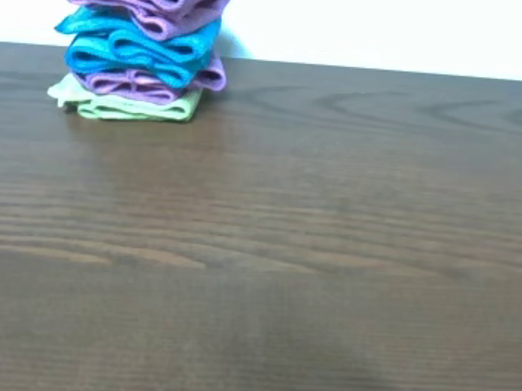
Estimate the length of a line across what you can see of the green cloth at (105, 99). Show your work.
Real span ≈ 13.8 cm
Edge pixels: (48, 92), (194, 110)
Span in the image = √((194 - 48)² + (110 - 92)²) = 147 px
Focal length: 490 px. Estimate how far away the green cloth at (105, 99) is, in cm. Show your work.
Distance from the camera = focal length × real span / span in the image = 490 × 13.8 / 147 = 46.0 cm
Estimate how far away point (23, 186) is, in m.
0.361
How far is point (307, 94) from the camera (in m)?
0.510
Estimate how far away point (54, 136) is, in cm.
41.3
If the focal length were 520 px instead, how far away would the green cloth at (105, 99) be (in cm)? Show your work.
Distance from the camera = focal length × real span / span in the image = 520 × 13.8 / 147 = 48.8 cm
